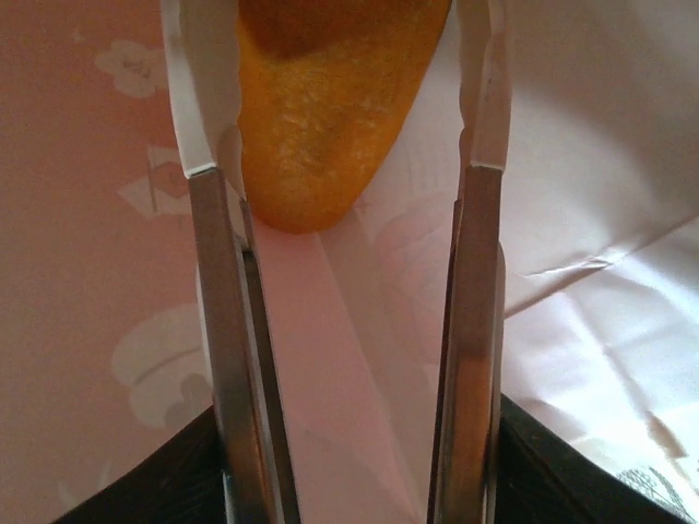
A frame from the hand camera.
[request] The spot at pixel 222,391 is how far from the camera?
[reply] 3.1 inches
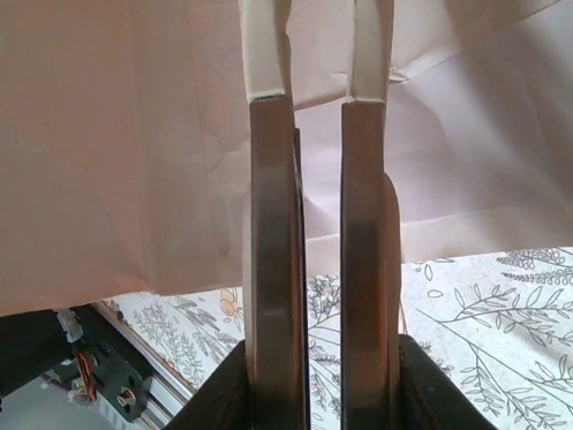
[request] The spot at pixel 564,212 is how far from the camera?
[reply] 5.5 inches
